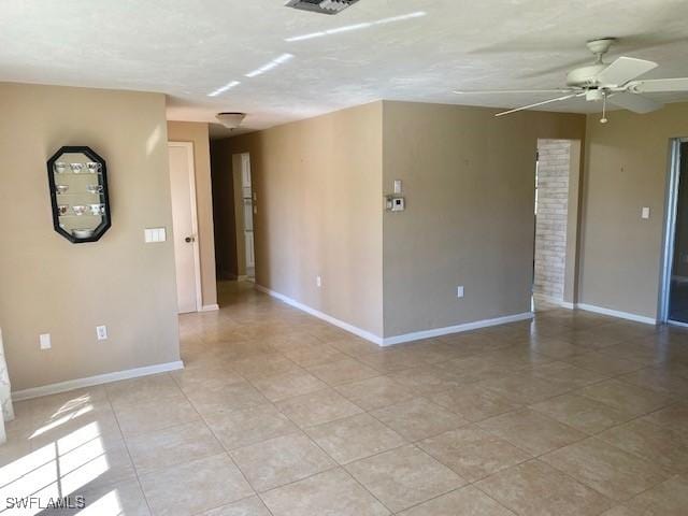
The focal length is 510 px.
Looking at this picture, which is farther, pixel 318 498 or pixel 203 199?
pixel 203 199

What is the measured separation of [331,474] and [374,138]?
3.05 meters

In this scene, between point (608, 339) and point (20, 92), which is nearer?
point (20, 92)

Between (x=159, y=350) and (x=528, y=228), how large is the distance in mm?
4075

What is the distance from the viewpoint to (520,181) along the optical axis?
562 centimetres

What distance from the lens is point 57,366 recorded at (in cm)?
396

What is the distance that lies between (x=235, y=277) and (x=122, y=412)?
194 inches

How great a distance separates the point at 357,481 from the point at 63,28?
8.79 ft

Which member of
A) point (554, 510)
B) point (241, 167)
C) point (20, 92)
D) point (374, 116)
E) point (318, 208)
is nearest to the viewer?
point (554, 510)

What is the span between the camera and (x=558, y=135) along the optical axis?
229 inches

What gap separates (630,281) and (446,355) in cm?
260

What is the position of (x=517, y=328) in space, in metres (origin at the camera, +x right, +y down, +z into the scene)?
(1.87, 0.76, 5.52)

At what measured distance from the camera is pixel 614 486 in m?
2.63

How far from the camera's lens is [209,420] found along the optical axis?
3.44 meters

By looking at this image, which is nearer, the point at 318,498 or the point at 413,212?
the point at 318,498

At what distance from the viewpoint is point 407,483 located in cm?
269

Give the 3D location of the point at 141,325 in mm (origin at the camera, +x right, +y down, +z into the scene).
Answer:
(-1679, 557, 4246)

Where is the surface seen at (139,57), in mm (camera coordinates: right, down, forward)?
(-1186, -1161, 2969)

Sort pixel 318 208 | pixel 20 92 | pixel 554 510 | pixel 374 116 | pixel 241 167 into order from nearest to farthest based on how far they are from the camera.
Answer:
pixel 554 510 < pixel 20 92 < pixel 374 116 < pixel 318 208 < pixel 241 167

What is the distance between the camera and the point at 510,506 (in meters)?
2.48

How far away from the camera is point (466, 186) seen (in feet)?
17.2

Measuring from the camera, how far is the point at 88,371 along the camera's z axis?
4.07 metres

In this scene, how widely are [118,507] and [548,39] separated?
325 centimetres
